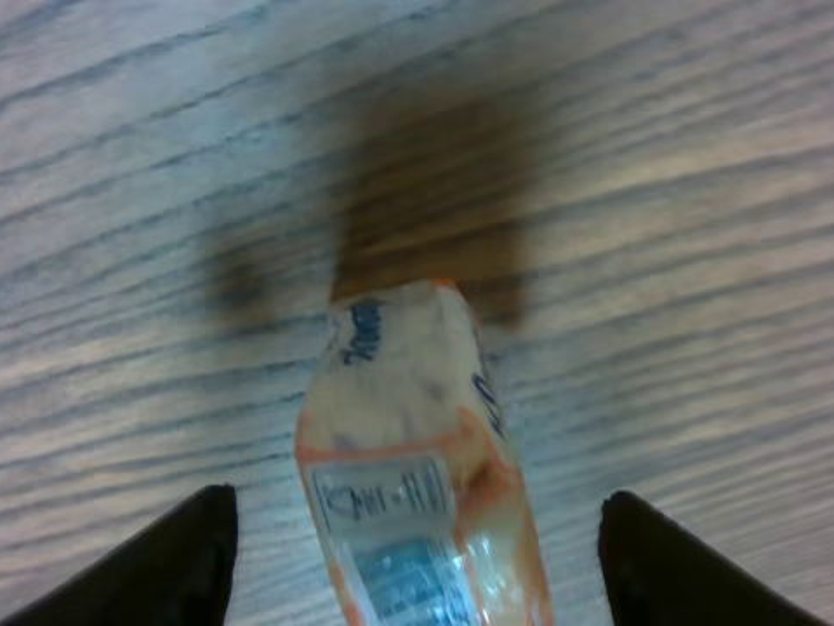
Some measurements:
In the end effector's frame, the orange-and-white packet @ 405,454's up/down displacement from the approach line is 18 millimeters up.
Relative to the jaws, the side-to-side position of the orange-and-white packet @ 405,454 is 2 millimeters to the left.
